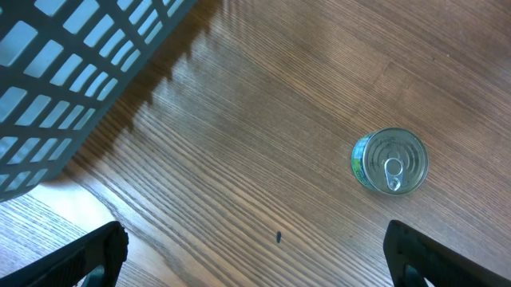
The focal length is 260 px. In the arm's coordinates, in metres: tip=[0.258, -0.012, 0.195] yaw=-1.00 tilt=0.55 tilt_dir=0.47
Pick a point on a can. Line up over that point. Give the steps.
Can: pixel (389, 155)
Going straight down, the gripper lands at: (243, 188)
Offset right in the image ≈ 0.158 m
Offset up in the image ≈ 0.039 m
Image right, in the arm's axes = (cos(yaw), sin(yaw)) = (cos(-1.00), sin(-1.00)) = (0.540, -0.841)
Image up, in the arm's axes = (-sin(yaw), cos(yaw)) = (0.841, 0.540)
Move = offset right × image right + offset up × image up = 0.158 × (0.540, -0.841) + 0.039 × (0.841, 0.540) = (0.118, -0.112) m
New position = tip + move = (0.258, -0.012) + (0.118, -0.112) = (0.376, -0.124) m
Distance to move = √(0.118² + (-0.112)²) = 0.163 m
Already lined up (within 0.02 m)? 0.163 ≥ 0.02, so no
